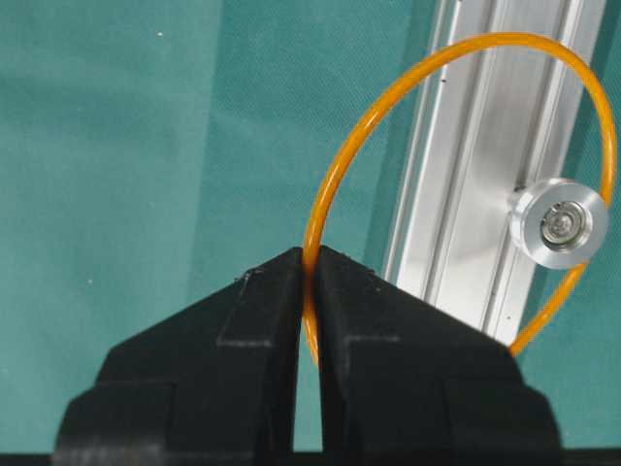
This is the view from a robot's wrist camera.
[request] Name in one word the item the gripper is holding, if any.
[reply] Belt
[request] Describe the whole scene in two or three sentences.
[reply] A black two-fingered gripper pinches one side of an orange loop above a teal surface. The other side of the loop passes by a round silver metal piece with a screw in its centre, mounted on a grooved silver metal rail.
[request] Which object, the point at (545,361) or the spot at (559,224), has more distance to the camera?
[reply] the point at (545,361)
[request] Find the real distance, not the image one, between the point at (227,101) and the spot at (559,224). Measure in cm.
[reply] 14.6 cm
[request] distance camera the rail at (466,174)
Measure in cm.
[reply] 26.6 cm
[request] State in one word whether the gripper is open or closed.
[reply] Closed
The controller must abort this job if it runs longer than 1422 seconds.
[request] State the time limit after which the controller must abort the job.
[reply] 1422 seconds
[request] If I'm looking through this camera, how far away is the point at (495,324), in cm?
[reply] 28.7 cm
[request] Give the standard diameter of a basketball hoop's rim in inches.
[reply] 18 inches
